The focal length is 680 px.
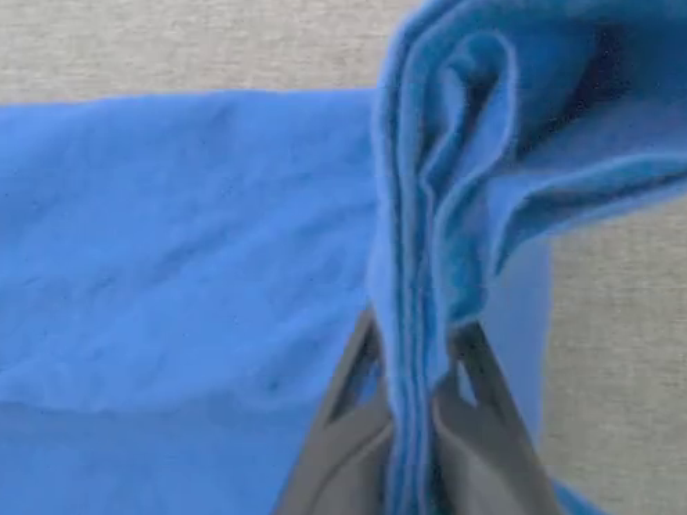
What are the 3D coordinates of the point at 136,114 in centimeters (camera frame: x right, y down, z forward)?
(-6.8, -4.8, 24.0)

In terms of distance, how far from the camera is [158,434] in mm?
221

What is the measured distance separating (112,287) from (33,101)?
0.255 feet

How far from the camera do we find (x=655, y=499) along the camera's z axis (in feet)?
0.60

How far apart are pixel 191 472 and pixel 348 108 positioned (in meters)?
0.13

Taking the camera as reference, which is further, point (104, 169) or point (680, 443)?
point (104, 169)

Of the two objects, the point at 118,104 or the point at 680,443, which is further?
the point at 118,104

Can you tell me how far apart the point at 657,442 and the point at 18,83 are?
24.8 cm

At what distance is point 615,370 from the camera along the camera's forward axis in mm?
193

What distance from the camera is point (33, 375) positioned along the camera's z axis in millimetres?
226

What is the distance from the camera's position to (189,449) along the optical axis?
0.22 metres

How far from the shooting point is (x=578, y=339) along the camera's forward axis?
0.20 m

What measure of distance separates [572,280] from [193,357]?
0.12m

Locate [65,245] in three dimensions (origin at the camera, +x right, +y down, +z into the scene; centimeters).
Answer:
(-9.1, -0.4, 23.8)

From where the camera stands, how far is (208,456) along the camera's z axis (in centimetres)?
21.6

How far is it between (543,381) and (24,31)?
0.746 ft

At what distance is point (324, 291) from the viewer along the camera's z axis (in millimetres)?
213

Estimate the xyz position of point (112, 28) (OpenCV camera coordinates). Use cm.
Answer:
(-8.3, -8.3, 26.2)

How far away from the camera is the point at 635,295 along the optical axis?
0.20 meters

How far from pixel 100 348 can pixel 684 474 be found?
0.595ft

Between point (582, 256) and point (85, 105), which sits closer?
point (582, 256)
